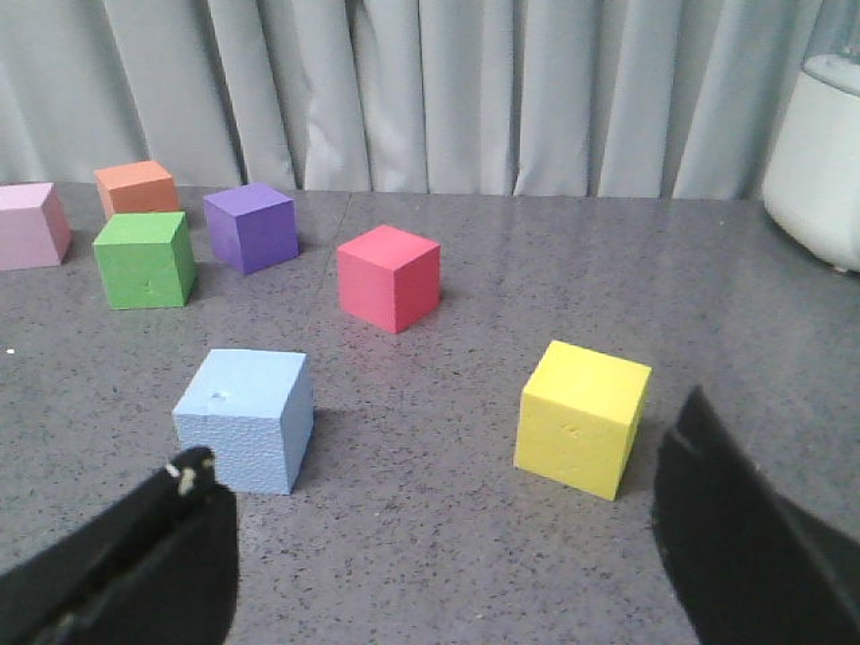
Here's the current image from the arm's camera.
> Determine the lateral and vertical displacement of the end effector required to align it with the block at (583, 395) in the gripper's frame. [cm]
Shift 8.5cm right and 10.9cm down.
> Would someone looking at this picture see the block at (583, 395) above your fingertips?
Yes.
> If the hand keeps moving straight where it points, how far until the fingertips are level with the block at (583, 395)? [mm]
Around 238mm to go.
